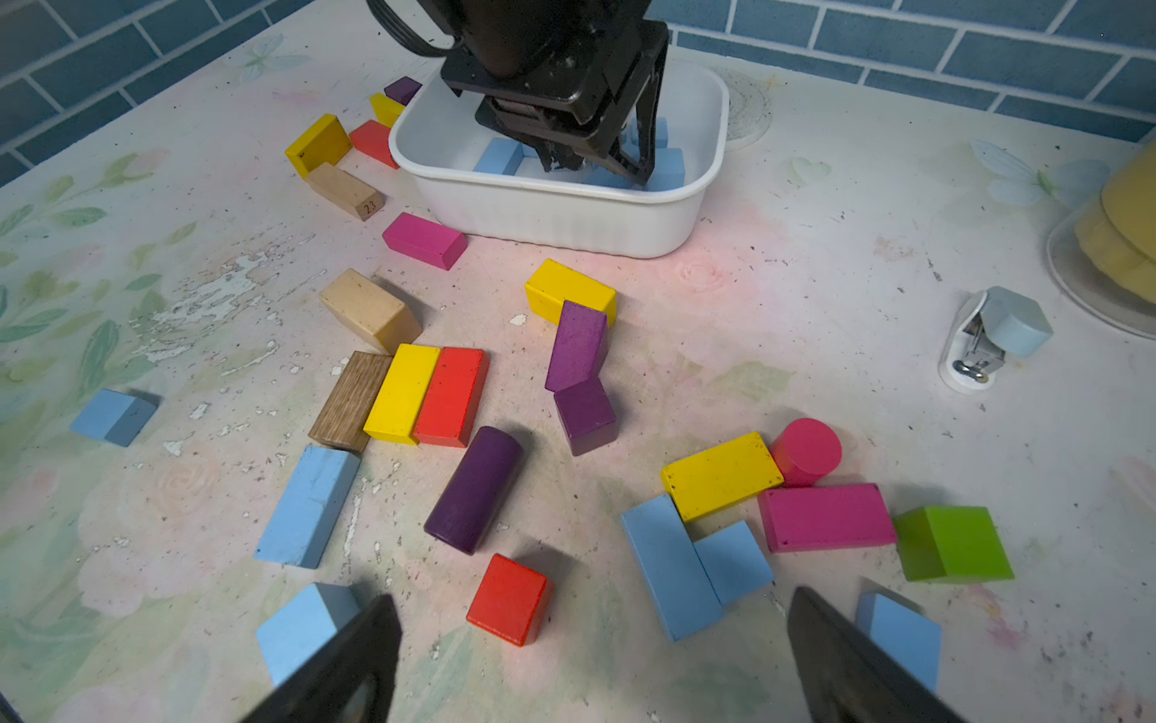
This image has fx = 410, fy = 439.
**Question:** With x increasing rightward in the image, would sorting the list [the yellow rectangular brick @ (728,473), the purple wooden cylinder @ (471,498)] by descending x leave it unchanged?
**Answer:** Yes

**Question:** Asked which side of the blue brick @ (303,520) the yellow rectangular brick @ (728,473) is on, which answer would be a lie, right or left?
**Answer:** Left

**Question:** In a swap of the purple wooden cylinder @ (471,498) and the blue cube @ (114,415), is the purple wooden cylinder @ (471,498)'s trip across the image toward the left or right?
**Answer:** Left

